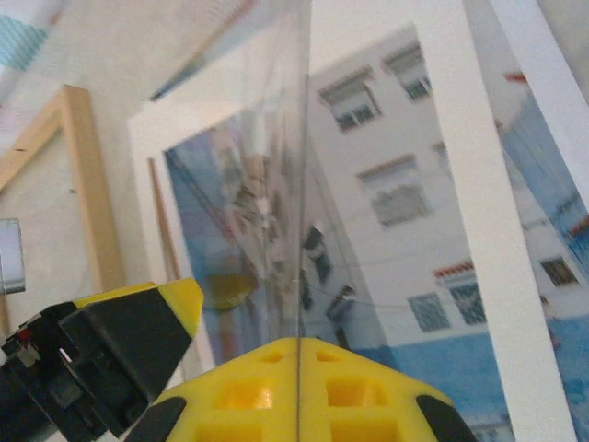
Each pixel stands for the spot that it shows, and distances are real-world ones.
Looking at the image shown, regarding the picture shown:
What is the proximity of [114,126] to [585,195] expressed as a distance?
396 millimetres

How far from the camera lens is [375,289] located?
0.220 m

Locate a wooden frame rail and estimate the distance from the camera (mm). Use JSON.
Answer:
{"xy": [86, 192], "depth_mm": 375}

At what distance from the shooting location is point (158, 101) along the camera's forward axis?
33.6 cm

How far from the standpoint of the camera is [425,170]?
0.203 m

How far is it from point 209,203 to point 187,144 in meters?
0.058

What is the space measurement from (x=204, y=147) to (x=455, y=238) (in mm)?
205

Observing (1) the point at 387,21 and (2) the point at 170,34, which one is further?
(2) the point at 170,34

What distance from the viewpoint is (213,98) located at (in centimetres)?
29.5

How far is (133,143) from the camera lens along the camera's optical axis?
0.359 m

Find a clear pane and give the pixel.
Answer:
(267, 110)

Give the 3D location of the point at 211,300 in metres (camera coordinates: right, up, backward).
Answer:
(-0.065, -0.065, -0.299)

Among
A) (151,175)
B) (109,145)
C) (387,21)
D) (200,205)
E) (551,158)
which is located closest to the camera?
(551,158)

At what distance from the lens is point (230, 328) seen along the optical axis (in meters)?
0.287

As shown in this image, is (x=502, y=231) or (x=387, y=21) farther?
(x=387, y=21)

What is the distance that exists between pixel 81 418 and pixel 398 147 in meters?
0.223

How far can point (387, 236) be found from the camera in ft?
0.708

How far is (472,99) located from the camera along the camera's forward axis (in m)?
0.190

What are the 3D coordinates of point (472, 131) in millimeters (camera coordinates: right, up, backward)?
(96, 48, -190)
